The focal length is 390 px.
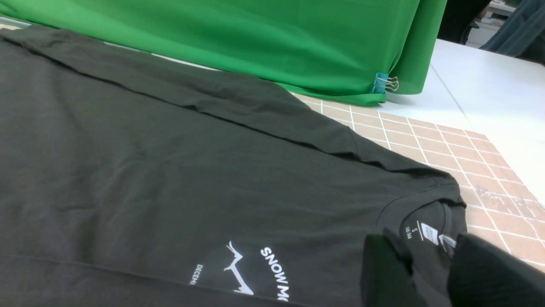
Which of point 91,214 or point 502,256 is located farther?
point 91,214

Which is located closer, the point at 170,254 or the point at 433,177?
the point at 170,254

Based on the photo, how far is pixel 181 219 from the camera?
33.0 centimetres

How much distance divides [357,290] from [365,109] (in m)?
0.372

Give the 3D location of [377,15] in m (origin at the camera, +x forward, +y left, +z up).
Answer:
(0.523, -0.132, 0.195)

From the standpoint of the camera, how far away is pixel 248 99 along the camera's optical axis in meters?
0.547

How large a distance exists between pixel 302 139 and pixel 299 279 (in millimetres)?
226

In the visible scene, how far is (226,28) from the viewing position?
0.601 metres

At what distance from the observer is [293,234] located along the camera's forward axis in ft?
1.118

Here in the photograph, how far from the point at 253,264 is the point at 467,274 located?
220 millimetres

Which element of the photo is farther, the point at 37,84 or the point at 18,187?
the point at 37,84

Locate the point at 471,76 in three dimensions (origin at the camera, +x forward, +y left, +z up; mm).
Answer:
(909, -447, 197)

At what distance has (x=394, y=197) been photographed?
0.422 metres

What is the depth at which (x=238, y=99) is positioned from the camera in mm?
548

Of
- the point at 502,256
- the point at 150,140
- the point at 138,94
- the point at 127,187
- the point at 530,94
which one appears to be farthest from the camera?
the point at 530,94

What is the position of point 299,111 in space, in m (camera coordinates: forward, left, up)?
(0.549, -0.027, 0.071)

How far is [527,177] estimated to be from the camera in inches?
20.70

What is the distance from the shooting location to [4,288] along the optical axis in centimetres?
24.7

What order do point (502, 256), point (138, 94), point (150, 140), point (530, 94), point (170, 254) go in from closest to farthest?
point (502, 256) < point (170, 254) < point (150, 140) < point (138, 94) < point (530, 94)

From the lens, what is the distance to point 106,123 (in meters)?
0.436

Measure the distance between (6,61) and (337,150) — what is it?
1.486 feet

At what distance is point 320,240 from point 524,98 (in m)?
0.739

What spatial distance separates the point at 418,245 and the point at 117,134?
12.98 inches
